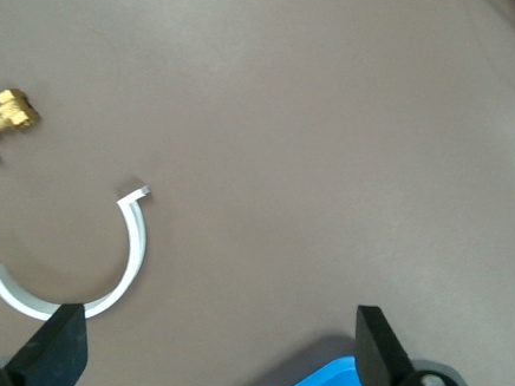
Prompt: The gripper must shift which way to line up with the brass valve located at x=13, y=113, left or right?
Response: Left

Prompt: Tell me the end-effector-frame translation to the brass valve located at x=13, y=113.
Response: Left by 21.9 cm, up by 8.0 cm and forward by 28.4 cm

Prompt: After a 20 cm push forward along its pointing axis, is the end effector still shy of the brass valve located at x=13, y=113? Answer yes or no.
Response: Yes

